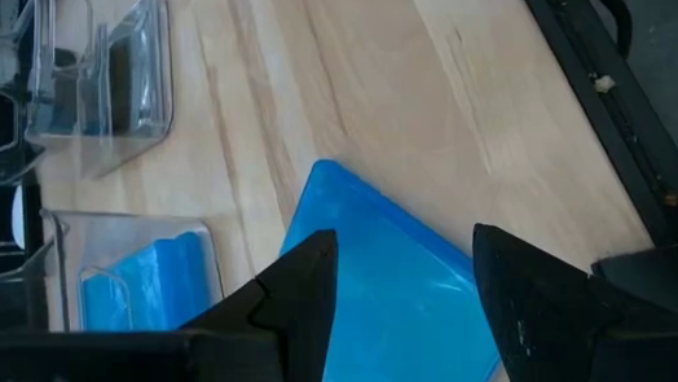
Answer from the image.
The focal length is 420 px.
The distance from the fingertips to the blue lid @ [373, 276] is 0.106 metres.
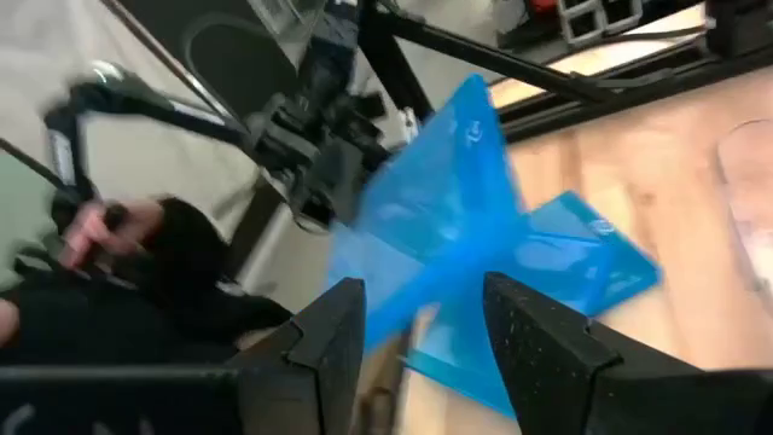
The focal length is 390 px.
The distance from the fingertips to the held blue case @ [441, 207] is 0.118 metres.
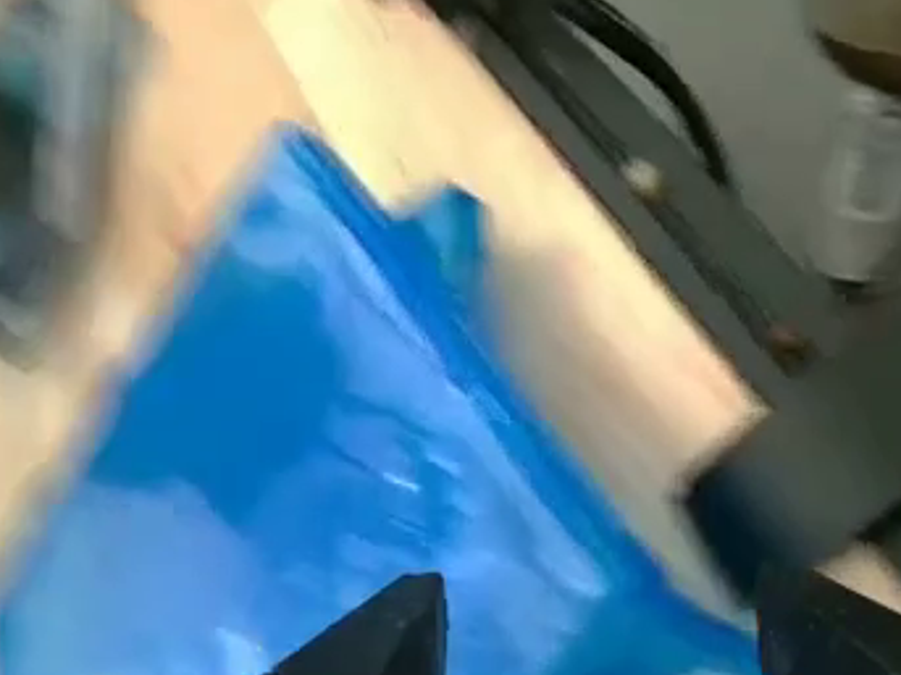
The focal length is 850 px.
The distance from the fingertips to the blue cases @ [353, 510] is 0.058 metres.
